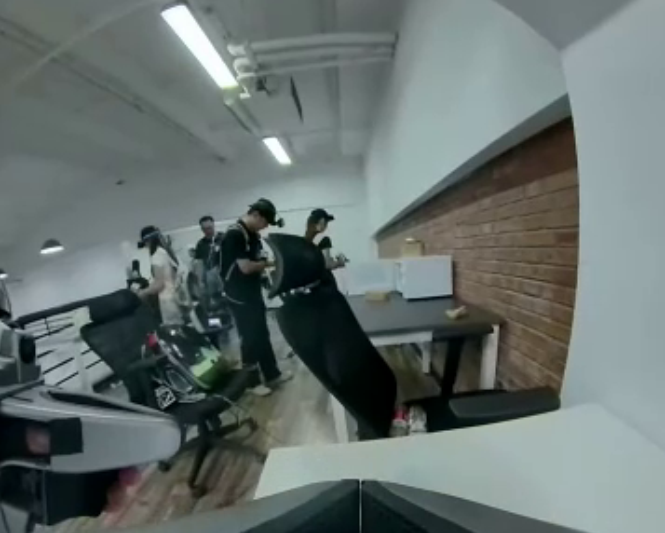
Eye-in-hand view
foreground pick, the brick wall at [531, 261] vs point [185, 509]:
brick wall at [531, 261]
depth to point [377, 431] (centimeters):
63.5
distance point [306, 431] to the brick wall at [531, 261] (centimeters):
159.4
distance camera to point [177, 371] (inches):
46.3
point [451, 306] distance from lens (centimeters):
135.0
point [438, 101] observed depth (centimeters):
135.3
